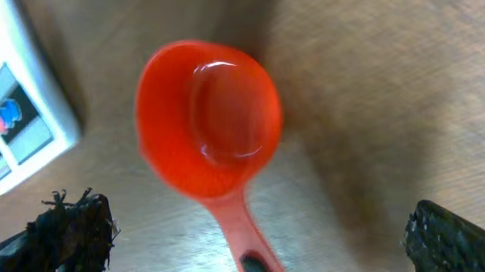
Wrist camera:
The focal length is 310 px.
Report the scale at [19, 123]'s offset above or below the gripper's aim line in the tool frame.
Go 2.7 centimetres down.
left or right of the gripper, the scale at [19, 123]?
I'm going with left.
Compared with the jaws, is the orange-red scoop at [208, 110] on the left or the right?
left
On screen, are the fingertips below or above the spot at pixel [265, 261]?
The fingertips appear above the spot at pixel [265, 261] in the photo.
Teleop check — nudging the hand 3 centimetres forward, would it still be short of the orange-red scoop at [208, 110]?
Yes.
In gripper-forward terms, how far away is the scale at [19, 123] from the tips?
About 10.5 centimetres along the axis.
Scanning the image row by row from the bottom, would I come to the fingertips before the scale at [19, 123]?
Yes.
